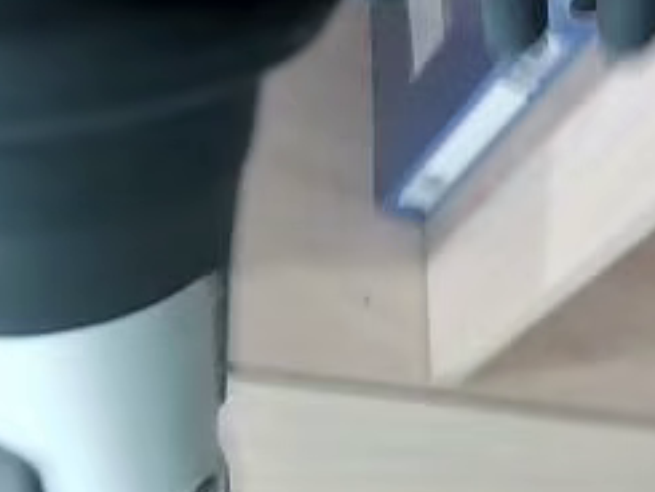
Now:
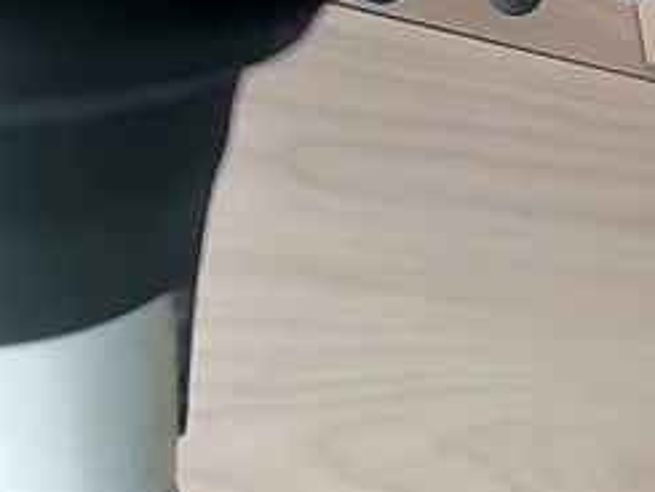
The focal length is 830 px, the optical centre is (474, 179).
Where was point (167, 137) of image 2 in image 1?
on the gripper
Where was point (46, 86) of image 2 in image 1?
on the gripper
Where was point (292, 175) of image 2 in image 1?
out of view
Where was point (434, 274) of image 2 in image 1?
out of view
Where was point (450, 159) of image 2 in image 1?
out of view
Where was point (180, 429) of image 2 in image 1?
on the gripper
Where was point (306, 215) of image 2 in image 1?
out of view
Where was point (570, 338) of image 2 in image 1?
out of view
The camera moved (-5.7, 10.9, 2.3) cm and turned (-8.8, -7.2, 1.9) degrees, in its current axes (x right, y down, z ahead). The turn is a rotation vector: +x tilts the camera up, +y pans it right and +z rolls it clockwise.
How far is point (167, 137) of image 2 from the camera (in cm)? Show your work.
In image 1: it moves with the camera, so can't triangulate
Estimated depth ≈ 6.0 cm
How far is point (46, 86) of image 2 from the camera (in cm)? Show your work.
In image 1: it moves with the camera, so can't triangulate
Estimated depth ≈ 5.1 cm
